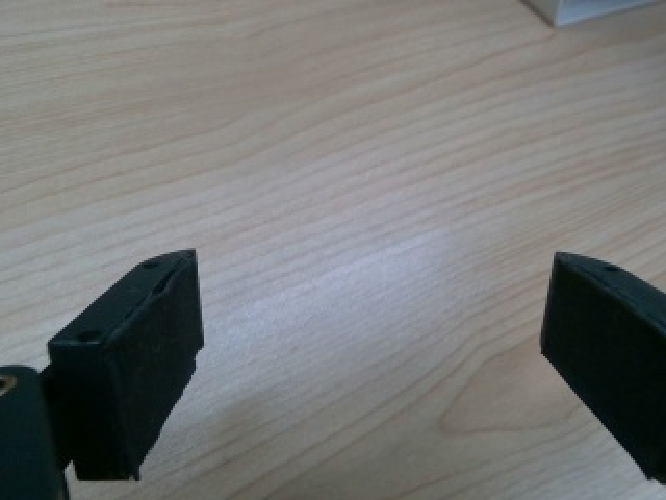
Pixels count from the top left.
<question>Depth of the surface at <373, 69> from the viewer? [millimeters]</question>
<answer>About 195 mm</answer>
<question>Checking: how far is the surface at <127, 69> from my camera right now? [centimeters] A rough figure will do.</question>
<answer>About 19 cm</answer>
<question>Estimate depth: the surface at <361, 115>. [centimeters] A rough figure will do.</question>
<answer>About 18 cm</answer>
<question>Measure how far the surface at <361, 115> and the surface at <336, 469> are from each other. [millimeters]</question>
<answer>About 127 mm</answer>
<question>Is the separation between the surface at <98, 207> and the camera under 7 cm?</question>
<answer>No</answer>
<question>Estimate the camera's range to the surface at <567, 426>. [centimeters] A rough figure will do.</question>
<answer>About 12 cm</answer>
